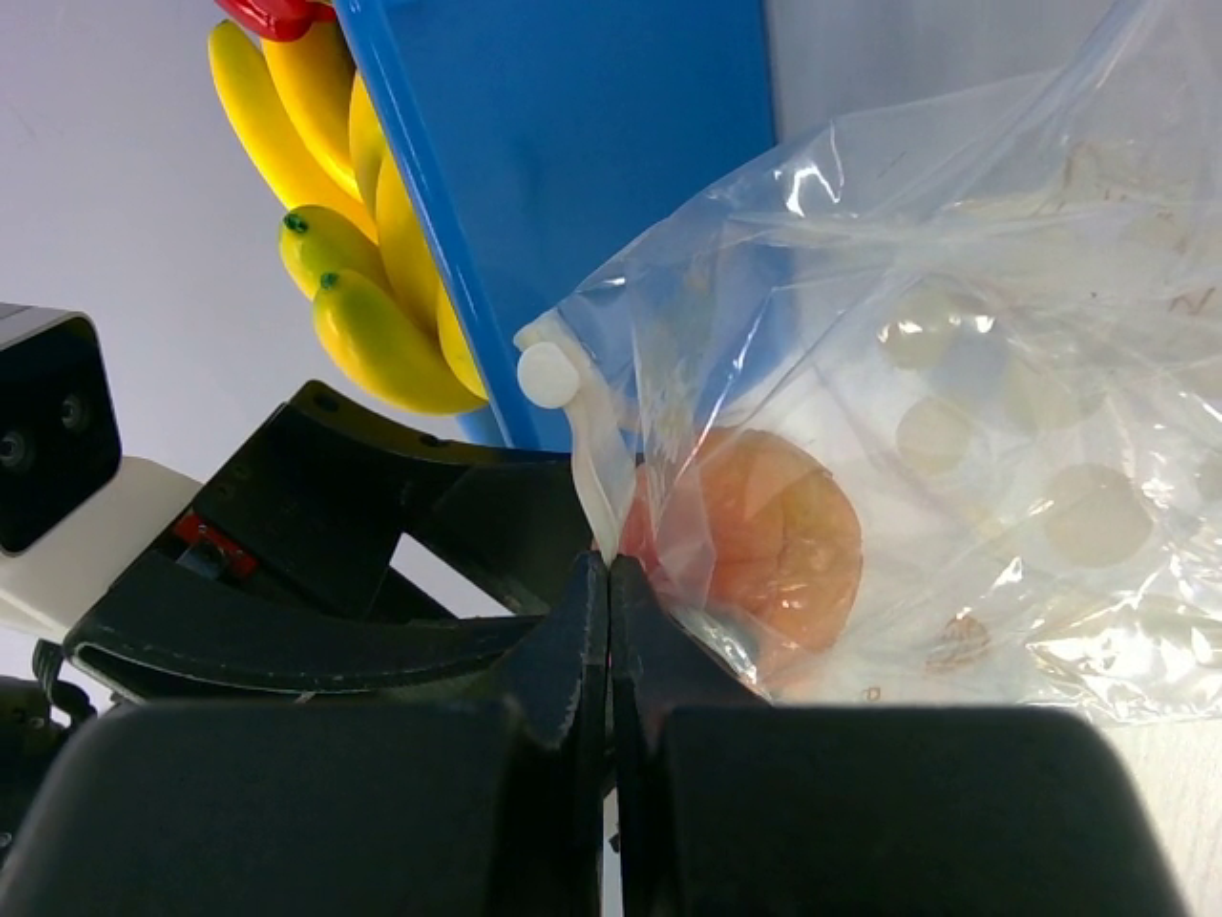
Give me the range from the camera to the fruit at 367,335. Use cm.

About 25.5 centimeters.

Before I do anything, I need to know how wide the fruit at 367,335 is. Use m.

It's about 0.029 meters across.

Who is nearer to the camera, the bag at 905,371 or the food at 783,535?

The food is closest.

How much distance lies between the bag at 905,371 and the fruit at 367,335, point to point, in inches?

That's roughly 6.8 inches.

